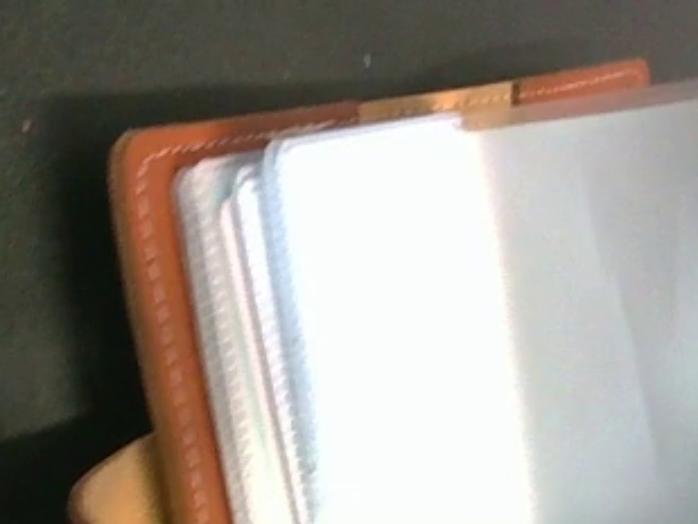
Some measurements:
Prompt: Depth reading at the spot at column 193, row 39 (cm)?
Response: 13.8 centimeters

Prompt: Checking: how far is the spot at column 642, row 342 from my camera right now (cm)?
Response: 14.7 centimeters

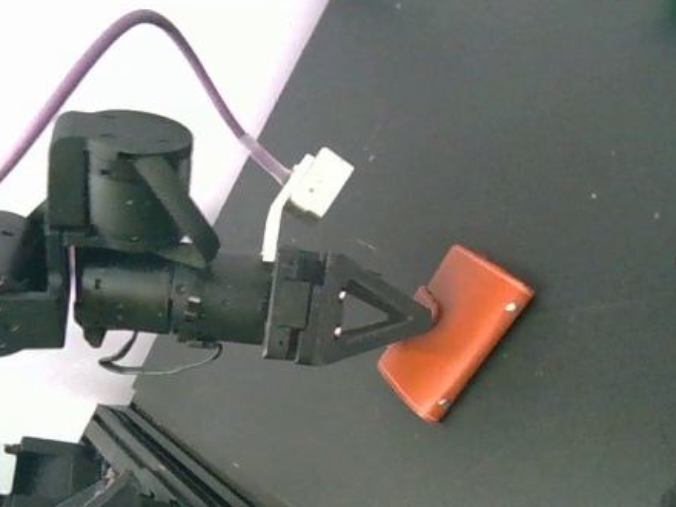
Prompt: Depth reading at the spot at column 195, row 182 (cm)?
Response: 85.2 centimeters

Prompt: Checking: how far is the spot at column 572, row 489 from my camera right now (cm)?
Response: 29.0 centimeters

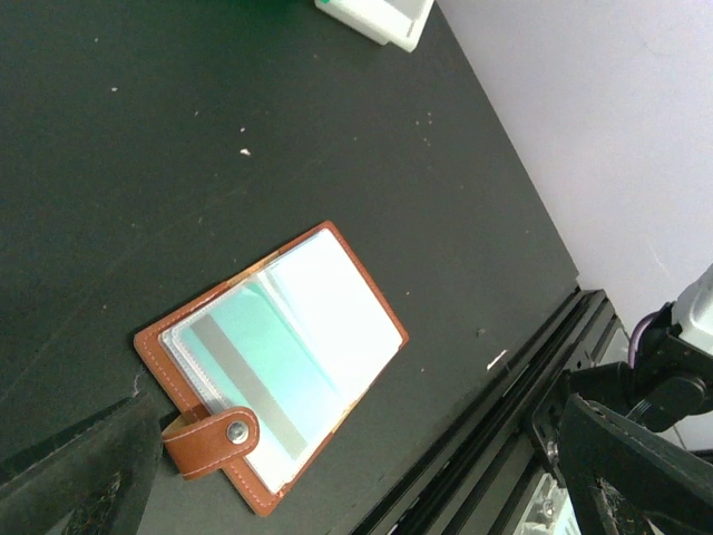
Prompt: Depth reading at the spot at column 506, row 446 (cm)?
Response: 35.9 centimeters

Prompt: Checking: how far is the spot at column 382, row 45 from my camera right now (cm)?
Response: 48.2 centimeters

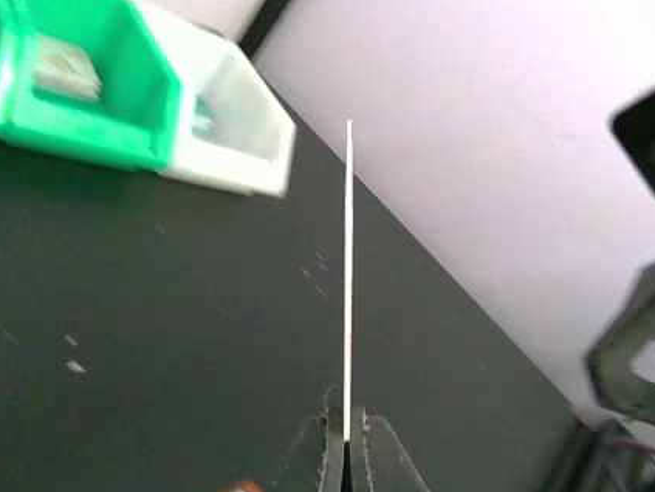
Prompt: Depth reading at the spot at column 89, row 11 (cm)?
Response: 52.9 centimeters

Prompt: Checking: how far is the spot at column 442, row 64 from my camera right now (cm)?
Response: 78.6 centimeters

